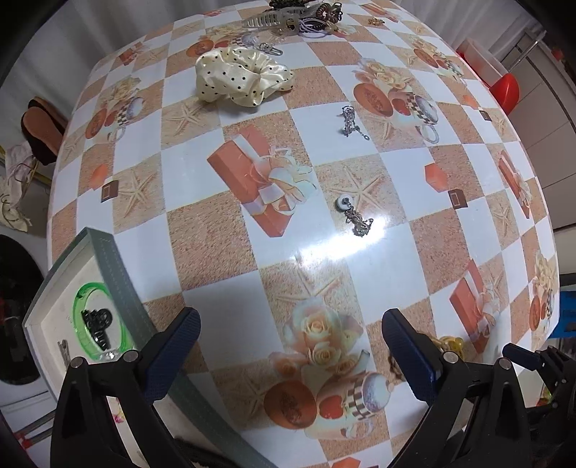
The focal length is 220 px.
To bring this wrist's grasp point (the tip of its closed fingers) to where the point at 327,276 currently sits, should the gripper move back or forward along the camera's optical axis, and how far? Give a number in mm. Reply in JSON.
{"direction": "forward", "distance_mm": 31}

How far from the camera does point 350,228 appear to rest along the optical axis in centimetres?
16.8

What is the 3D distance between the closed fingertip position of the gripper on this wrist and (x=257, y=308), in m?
0.037

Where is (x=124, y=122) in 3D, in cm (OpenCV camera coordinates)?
(-19.8, -14.7, 17.8)

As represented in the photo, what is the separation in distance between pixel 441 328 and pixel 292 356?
13.6 centimetres

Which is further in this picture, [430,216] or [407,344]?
[430,216]

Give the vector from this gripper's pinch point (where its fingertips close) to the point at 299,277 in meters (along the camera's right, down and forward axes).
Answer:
(0.007, -0.012, 0.031)

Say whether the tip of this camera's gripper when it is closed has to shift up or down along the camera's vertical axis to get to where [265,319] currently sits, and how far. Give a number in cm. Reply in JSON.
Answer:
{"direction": "down", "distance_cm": 1.9}

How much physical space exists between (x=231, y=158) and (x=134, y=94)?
0.202m

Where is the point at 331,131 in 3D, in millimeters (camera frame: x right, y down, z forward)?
(37, -103, 180)

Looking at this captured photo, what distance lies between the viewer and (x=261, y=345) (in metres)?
0.153

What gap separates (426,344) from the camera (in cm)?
7.1

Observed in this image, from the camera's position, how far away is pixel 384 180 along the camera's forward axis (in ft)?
0.572

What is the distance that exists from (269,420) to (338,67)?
1.205 ft

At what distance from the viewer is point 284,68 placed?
6.85 inches

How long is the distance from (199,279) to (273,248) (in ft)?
0.204

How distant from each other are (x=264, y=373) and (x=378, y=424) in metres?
0.121

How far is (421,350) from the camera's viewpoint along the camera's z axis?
0.068m

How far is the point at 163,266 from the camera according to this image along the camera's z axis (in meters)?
0.159

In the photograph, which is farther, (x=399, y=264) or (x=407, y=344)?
(x=399, y=264)

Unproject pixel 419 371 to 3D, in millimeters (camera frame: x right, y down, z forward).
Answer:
(49, 48, 64)

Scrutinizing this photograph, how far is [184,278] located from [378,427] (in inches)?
8.58

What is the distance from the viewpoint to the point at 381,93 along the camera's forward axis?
0.627 feet

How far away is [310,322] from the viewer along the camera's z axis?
0.157 metres
